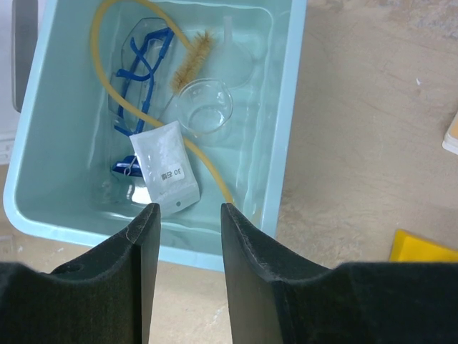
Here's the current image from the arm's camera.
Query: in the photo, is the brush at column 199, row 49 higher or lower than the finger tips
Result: Higher.
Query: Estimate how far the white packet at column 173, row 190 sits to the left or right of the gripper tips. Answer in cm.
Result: 2.0 cm to the left.
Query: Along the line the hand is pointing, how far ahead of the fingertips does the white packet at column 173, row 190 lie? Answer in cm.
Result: Approx. 11.9 cm.
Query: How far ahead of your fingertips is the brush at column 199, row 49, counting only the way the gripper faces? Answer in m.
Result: Approx. 0.283 m.
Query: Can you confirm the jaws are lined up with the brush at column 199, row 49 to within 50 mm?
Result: No.
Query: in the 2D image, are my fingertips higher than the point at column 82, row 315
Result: Yes.
